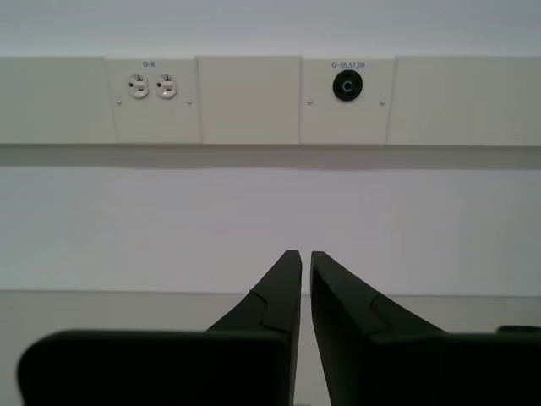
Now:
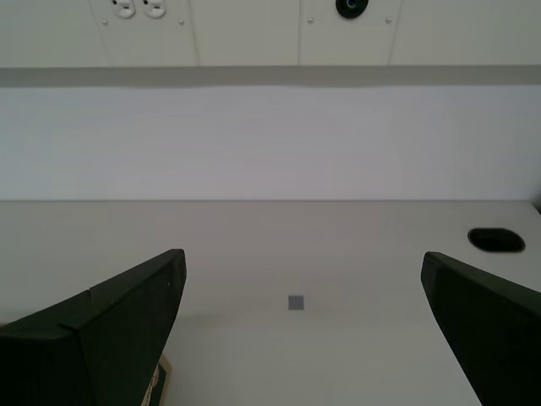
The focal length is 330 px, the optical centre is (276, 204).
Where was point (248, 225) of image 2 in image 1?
hidden
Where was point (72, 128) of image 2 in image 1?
[67, 209]
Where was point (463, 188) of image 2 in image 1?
[479, 280]
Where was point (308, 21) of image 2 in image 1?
[308, 103]
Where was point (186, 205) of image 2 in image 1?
[175, 297]
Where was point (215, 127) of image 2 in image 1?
[214, 209]
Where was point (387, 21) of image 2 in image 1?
[381, 103]
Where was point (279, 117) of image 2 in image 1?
[279, 199]
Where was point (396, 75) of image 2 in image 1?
[393, 159]
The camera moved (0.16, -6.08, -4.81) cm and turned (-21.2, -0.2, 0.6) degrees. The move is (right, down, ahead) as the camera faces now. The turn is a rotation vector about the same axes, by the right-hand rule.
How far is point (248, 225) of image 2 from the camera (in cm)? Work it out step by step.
Same point in image 1: hidden, so can't triangulate
Depth by eye ~ 65.8 cm
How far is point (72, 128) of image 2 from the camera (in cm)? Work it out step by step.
Same point in image 1: (67, 209)
Lens distortion: small
With the camera's turn undone = (67, 209) rotated by (21.2, 0.2, -0.6) degrees = (55, 84)
Shift in y = 84 - 128 = -44 px
Pixels from centre = 84 - 204 = -120 px
Depth = (focal length * move down - pixels from centre * move ahead) / shift = (330 * (-6.08) - (-120) * (-4.81)) / (-44) = (-2006.4 - 577.2) / (-44) = -2583.6 / (-44) = 58.7 cm
